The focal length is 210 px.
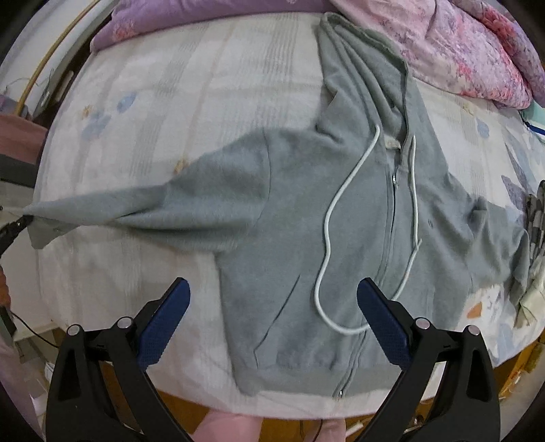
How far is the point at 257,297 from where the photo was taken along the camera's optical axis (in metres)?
0.287

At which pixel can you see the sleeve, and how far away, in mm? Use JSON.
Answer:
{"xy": [143, 207], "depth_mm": 301}

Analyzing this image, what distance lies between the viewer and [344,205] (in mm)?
282

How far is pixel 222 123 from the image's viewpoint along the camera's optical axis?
31.1 cm

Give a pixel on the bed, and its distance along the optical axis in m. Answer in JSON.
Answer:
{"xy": [170, 102], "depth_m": 0.321}

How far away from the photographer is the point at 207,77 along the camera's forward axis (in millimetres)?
319

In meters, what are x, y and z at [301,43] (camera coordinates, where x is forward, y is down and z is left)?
(0.310, -0.361, -0.059)

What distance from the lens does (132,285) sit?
1.024ft

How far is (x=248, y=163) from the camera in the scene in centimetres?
29.1

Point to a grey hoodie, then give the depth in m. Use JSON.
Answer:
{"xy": [306, 238], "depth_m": 0.285}

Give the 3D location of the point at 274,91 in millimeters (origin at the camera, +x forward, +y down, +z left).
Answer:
(308, -220, -3)

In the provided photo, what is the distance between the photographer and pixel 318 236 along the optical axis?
0.284m

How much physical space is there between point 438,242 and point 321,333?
0.786 ft

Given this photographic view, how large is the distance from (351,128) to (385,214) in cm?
13.9

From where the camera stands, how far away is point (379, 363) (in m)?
0.260

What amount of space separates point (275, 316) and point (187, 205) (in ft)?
0.694

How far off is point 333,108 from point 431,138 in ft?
0.638
